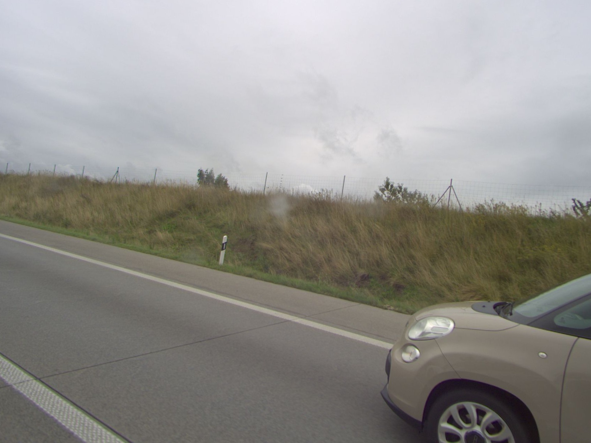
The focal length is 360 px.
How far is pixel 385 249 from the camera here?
13.5 meters

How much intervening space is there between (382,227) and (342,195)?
3885mm

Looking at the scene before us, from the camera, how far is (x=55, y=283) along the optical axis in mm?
6667

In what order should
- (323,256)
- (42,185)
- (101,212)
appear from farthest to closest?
(42,185) → (101,212) → (323,256)

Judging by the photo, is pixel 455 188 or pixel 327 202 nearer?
pixel 455 188

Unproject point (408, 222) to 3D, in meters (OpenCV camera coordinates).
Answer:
(4.66, 0.05, 14.78)

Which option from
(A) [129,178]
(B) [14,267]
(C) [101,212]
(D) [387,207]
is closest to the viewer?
(B) [14,267]

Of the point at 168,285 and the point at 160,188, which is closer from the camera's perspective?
the point at 168,285

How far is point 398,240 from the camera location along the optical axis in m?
13.8

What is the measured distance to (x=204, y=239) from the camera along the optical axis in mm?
18335

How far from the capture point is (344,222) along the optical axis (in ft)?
53.0

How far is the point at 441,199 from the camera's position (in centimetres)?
1554

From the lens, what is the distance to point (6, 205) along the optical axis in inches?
1141

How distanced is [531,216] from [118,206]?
2330 centimetres

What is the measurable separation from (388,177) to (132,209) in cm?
1669

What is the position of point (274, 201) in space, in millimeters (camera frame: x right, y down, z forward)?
(-1114, -1040, 19615)

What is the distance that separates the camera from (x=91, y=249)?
12.6 meters

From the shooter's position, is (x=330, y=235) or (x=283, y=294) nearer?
(x=283, y=294)

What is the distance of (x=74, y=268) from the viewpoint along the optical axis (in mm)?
8422

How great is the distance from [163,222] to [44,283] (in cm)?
1505

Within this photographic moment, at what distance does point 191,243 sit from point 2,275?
11.4m

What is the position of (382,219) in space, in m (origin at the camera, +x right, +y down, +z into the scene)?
(3.77, -0.08, 15.57)

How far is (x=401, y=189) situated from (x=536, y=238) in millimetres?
12625
